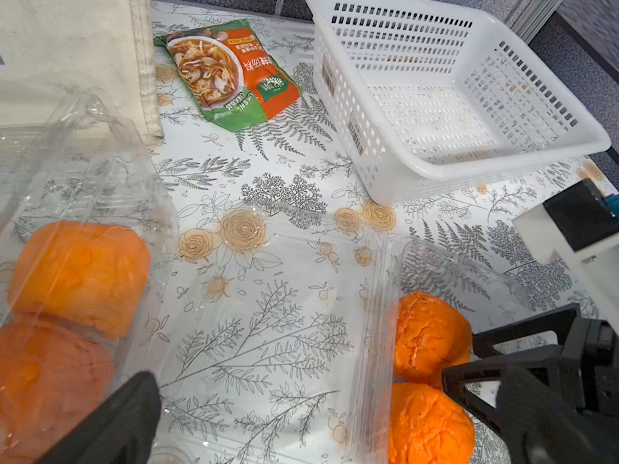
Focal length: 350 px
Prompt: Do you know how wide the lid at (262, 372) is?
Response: About 14.6 cm.

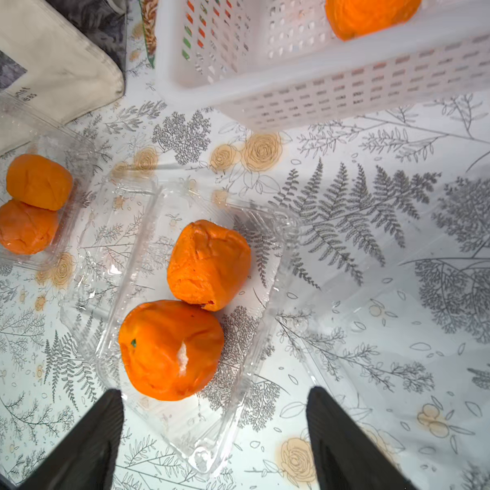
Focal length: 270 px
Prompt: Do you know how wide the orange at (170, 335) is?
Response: About 7.9 cm.

